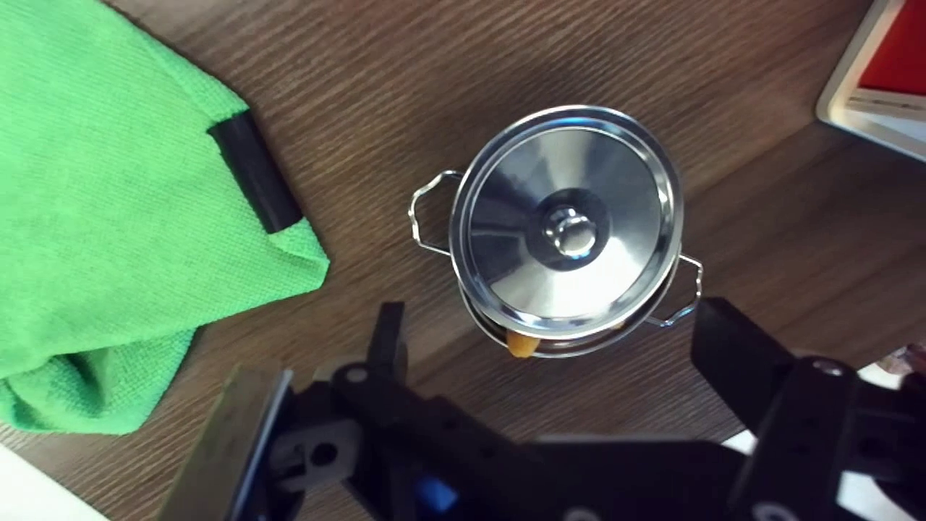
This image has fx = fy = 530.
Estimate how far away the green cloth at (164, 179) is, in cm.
23.7
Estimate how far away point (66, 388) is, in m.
0.235
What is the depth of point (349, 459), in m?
0.113
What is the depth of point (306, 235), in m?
0.232
